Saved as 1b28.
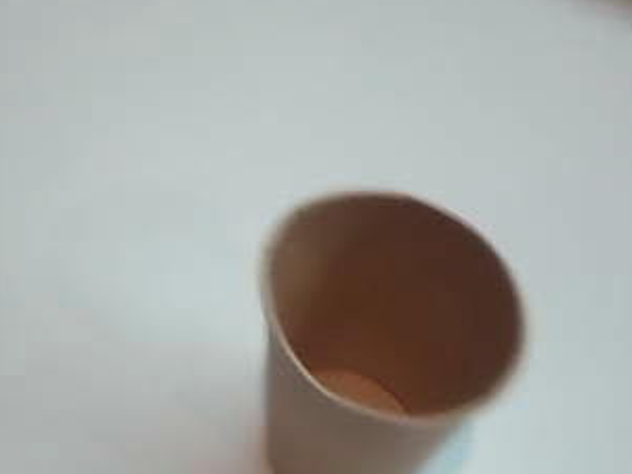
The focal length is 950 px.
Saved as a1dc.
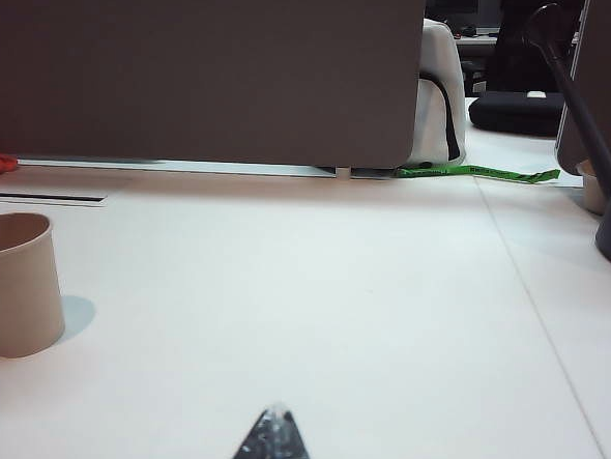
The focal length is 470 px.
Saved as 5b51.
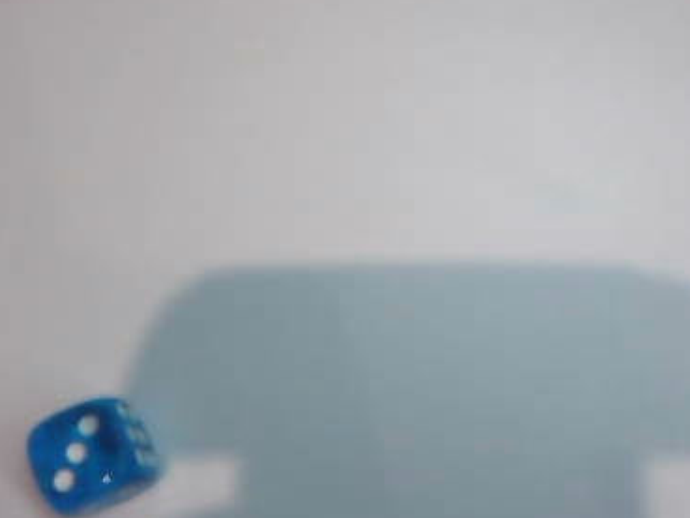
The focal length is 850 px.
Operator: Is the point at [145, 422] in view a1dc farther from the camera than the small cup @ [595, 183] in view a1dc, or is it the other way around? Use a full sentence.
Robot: Measured from the camera, the farther of the point at [145, 422] in view a1dc and the small cup @ [595, 183] in view a1dc is the small cup @ [595, 183] in view a1dc.
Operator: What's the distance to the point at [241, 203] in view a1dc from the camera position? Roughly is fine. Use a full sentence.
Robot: The photo places the point at [241, 203] in view a1dc at a depth of 65 centimeters.
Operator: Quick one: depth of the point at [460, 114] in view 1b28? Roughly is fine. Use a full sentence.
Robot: Seen from the camera, the point at [460, 114] in view 1b28 lies at a depth of 45 centimeters.
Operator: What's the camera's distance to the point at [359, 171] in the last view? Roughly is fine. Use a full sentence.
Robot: The point at [359, 171] in the last view appears at a camera distance of 13 centimeters.
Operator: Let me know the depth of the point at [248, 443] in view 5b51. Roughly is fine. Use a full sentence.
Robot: The point at [248, 443] in view 5b51 has a depth from the camera of 12 centimeters.
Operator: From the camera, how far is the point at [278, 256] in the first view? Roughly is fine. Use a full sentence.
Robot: The scene depth at the point at [278, 256] in the first view is 28 centimeters.
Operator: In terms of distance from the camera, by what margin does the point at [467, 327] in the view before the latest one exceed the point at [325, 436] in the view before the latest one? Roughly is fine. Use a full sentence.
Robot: Depth-wise, the point at [467, 327] in the view before the latest one exceeds the point at [325, 436] in the view before the latest one by 10 centimeters.
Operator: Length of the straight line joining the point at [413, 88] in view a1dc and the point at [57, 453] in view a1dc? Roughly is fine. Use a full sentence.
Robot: From the point at [413, 88] in view a1dc to the point at [57, 453] in view a1dc it is 57 centimeters.
